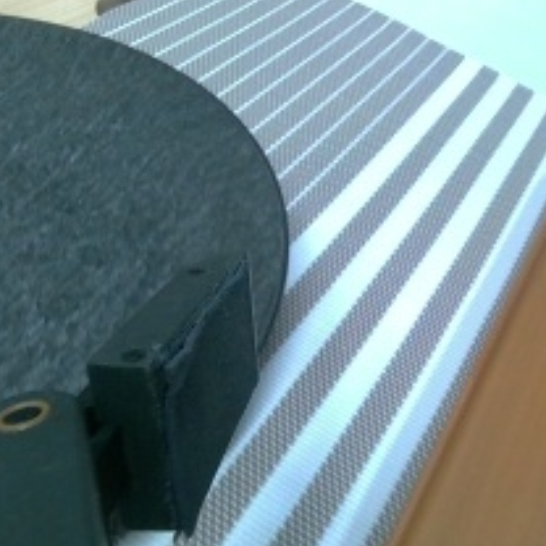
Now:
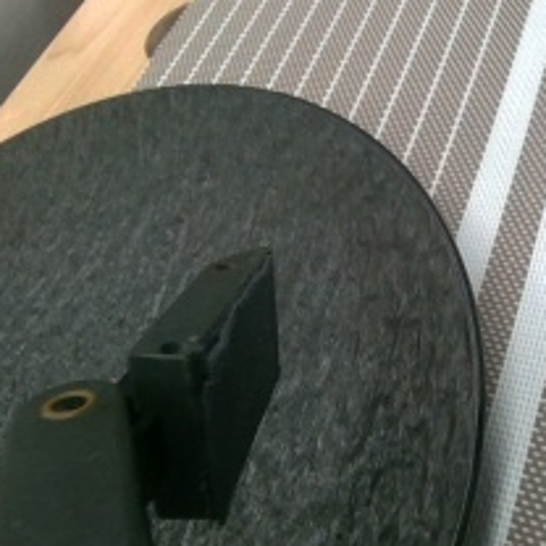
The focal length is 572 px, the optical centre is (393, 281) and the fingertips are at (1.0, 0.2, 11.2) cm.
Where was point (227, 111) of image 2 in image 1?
[157, 82]
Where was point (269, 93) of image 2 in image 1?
[197, 85]
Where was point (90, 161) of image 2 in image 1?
[20, 63]
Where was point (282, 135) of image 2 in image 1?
[194, 118]
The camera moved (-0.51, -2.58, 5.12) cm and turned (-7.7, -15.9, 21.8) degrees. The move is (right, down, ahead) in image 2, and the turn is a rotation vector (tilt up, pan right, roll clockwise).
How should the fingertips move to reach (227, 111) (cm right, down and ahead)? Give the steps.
In image 1: (157, 82)
Lens distortion: small
Without the rotation = (157, 82) rotated by (7.7, 15.9, -21.8) degrees = (251, 86)
Shift in y = 86 − 111 = -25 px
Pixels from centre = 86 − 281 = -195 px
Depth = (focal length × move down − pixels from centre × move ahead) ÷ shift = (572 × (-2.58) − (-195) × 5.12) ÷ (-25) = (-1475.76 − (-998.4)) ÷ (-25) = -477.36 ÷ (-25) = 19.1 cm
Right of the camera = (x − centre x) × depth ÷ focal length = (227 − 393) × 19.1 ÷ 572 = -5.5 cm
Down from the camera = (y − centre y) × depth ÷ focal length = (111 − 281) × 19.1 ÷ 572 = -5.7 cm
From the fingertips = (right, down, depth) − fingertips = (-5.5, -5.7, 19.1) − (1.0, 0.2, 11.2) = (-6.5, -5.9, 7.9) cm
Is that point where the fingertips would close? no
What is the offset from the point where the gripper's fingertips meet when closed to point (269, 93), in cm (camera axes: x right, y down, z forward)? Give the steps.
In image 1: (197, 85)
Lens distortion: small
Without the rotation = (197, 85) rotated by (7.7, 15.9, -21.8) degrees = (284, 71)
Shift in y = 71 − 93 = -22 px
Pixels from centre = 71 − 281 = -210 px
Depth = (focal length × move down − pixels from centre × move ahead) ÷ shift = (572 × (-2.58) − (-210) × 5.12) ÷ (-22) = (-1475.76 − (-1075.2)) ÷ (-22) = -400.56 ÷ (-22) = 18.2 cm
Right of the camera = (x − centre x) × depth ÷ focal length = (269 − 393) × 18.2 ÷ 572 = -3.9 cm
Down from the camera = (y − centre y) × depth ÷ focal length = (93 − 281) × 18.2 ÷ 572 = -6.0 cm
From the fingertips = (right, down, depth) − fingertips = (-3.9, -6.0, 18.2) − (1.0, 0.2, 11.2) = (-4.9, -6.2, 7.0) cm
Is that point where the fingertips would close? no
